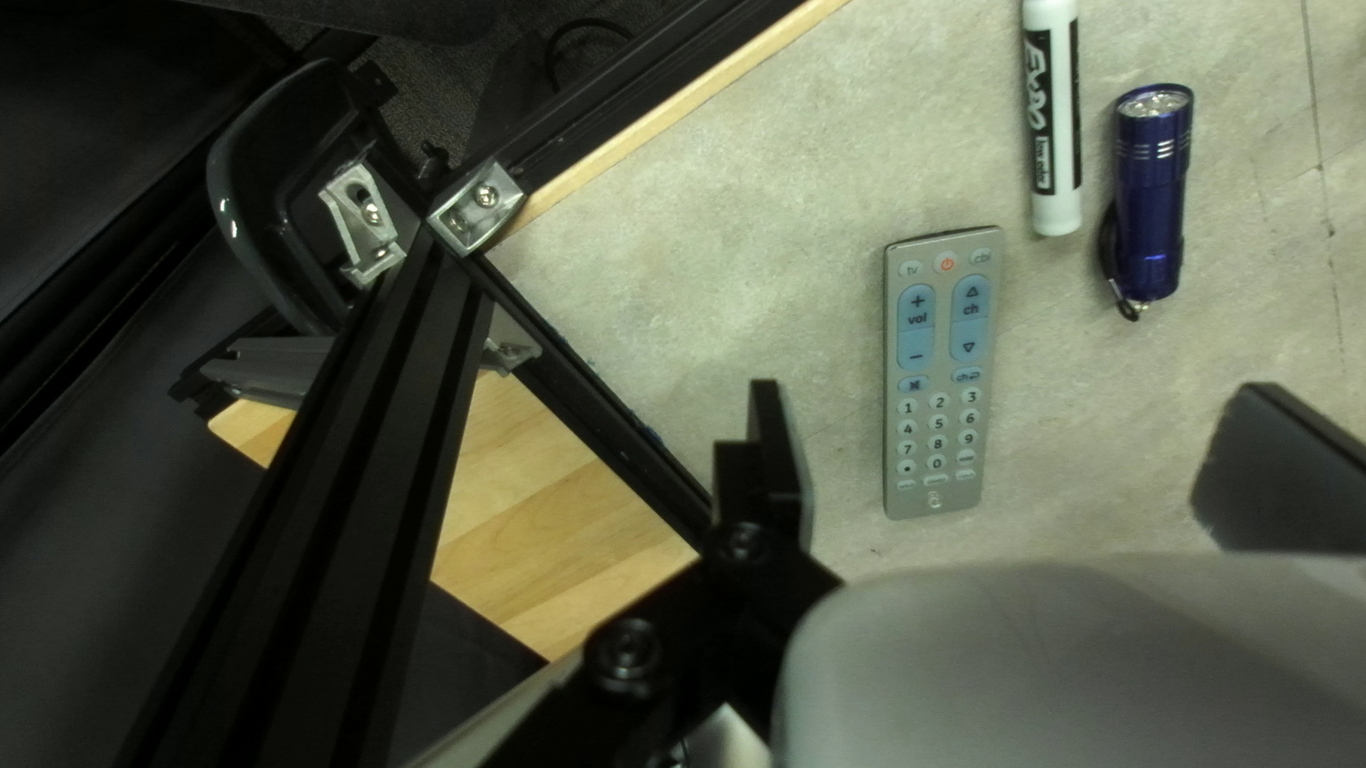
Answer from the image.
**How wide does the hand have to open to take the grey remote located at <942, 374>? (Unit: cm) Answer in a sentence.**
The physical width of the grey remote located at <942, 374> comes out to 4.8 centimeters.

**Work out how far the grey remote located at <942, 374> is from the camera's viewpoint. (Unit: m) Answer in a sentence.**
The camera sees the grey remote located at <942, 374> at a depth of 0.336 meters.

